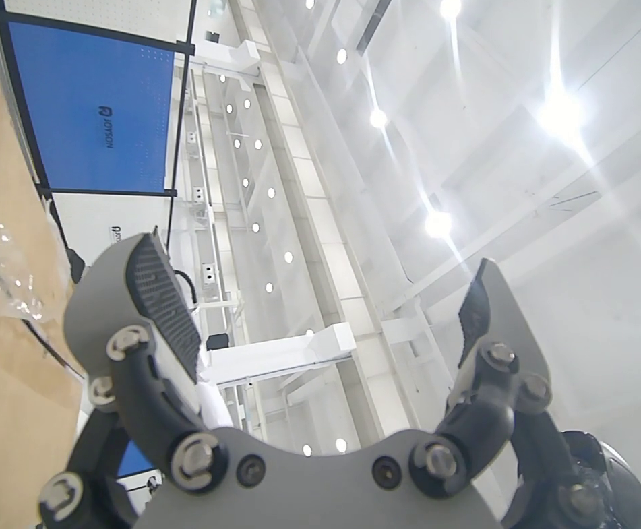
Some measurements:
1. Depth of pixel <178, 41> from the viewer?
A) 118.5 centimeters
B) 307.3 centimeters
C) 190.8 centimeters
C
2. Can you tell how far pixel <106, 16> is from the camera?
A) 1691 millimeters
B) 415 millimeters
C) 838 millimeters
A
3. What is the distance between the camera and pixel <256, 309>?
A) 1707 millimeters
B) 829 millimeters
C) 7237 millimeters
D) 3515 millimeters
C
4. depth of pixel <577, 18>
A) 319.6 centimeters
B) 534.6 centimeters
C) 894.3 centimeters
A
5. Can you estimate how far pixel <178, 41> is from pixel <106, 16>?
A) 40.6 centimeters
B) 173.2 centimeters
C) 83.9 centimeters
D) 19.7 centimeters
A
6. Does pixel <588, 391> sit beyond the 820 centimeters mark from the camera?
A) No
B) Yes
A
